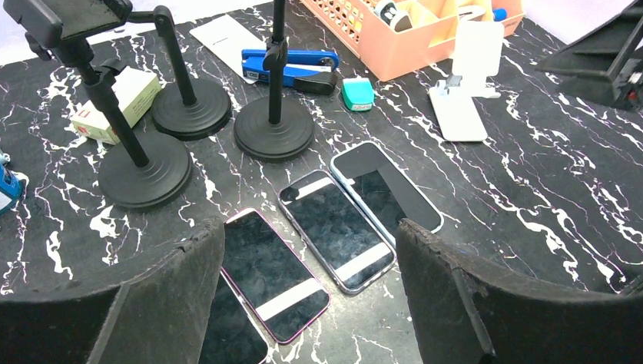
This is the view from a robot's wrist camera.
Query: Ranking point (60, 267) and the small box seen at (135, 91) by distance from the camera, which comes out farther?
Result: small box seen at (135, 91)
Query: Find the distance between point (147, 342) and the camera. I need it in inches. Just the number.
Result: 3.1
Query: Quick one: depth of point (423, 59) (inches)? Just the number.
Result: 21.9
